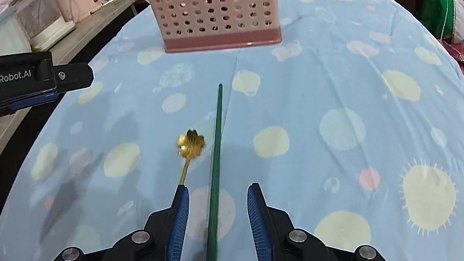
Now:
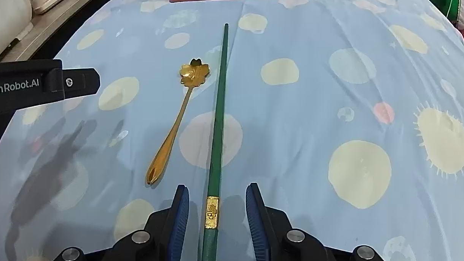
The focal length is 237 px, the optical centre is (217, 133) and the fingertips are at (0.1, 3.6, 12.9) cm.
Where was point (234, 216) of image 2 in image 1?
out of view
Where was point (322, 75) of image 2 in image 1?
[312, 143]
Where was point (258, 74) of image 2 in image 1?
[251, 145]
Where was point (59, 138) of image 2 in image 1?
[68, 199]
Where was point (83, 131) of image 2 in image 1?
[90, 195]
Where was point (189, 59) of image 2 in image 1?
[185, 130]
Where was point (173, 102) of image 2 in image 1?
[172, 174]
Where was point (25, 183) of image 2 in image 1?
[39, 239]
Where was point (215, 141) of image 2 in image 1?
[211, 217]
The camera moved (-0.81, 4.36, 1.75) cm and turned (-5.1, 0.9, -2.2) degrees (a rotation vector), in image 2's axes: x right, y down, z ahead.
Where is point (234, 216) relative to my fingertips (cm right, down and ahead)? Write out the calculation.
Match in image 1: out of view, so can't triangulate
Depth ≈ 13.4 cm
Right of the camera ≈ 1.0 cm
Down from the camera ≈ 4.9 cm
Offset = (right, down, depth) - fingertips = (1.0, 4.9, 13.4) - (0.1, 3.6, 12.9) = (0.9, 1.3, 0.5) cm
Between the fingers? maybe
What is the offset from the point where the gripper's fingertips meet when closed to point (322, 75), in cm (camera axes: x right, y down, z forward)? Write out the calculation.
Match in image 1: (312, 143)
Lens distortion: too large to triangulate
Depth ≈ 18.4 cm
Right of the camera ≈ 9.0 cm
Down from the camera ≈ -5.0 cm
Offset = (right, down, depth) - fingertips = (9.0, -5.0, 18.4) - (0.1, 3.6, 12.9) = (8.9, -8.6, 5.5) cm
Between the fingers? no
